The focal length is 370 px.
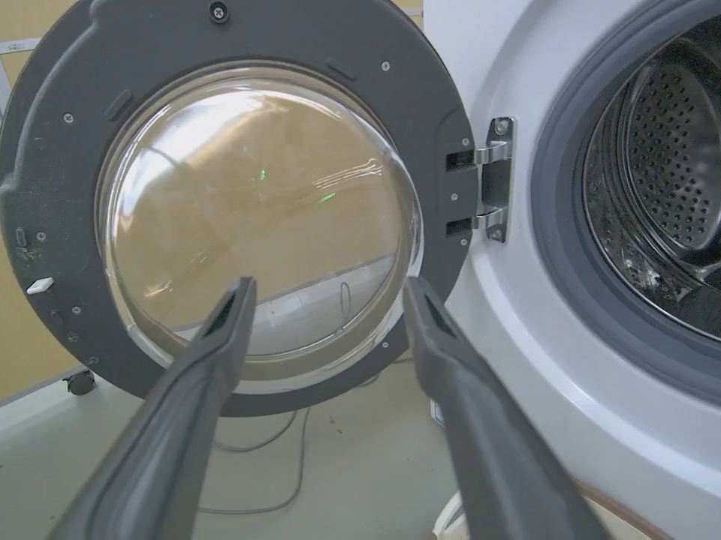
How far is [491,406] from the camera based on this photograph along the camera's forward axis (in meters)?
0.071

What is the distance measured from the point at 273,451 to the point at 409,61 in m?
0.680

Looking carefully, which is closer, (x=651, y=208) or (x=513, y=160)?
(x=513, y=160)

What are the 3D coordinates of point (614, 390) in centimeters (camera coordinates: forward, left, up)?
(40.6, -26.6, -12.7)

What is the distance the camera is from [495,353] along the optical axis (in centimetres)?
50.2

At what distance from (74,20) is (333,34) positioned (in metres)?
0.201

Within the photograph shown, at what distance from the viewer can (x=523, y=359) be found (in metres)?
0.468

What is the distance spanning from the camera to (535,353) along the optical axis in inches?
18.27

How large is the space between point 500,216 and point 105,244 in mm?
410

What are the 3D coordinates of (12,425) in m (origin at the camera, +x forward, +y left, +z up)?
(0.763, 0.819, -0.370)

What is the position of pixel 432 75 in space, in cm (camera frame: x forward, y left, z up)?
(34.2, -6.5, 17.9)

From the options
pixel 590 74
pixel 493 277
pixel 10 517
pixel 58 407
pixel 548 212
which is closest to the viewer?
pixel 590 74

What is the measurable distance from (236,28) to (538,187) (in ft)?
1.061

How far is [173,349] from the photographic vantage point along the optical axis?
31.1cm

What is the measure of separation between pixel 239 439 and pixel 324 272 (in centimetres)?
54.7

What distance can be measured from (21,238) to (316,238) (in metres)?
0.258

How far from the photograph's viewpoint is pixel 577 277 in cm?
40.2

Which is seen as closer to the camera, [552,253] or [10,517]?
[552,253]

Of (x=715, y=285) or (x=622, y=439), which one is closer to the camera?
(x=622, y=439)

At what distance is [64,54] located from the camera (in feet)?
0.827

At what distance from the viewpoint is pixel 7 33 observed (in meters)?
0.582

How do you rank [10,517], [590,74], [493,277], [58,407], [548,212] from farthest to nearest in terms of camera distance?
1. [58,407]
2. [10,517]
3. [493,277]
4. [548,212]
5. [590,74]

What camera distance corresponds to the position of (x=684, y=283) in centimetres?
62.7
